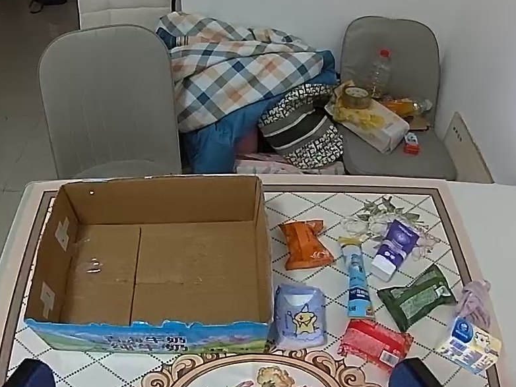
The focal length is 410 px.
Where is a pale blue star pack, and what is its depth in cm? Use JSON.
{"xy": [301, 316], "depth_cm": 59.1}
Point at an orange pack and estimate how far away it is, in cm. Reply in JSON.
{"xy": [304, 244], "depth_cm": 64.9}
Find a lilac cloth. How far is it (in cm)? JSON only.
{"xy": [477, 302], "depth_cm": 57.5}
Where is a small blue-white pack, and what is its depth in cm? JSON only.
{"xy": [472, 345], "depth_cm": 51.2}
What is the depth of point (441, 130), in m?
1.327
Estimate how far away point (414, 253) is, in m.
0.681
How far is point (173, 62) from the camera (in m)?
1.140
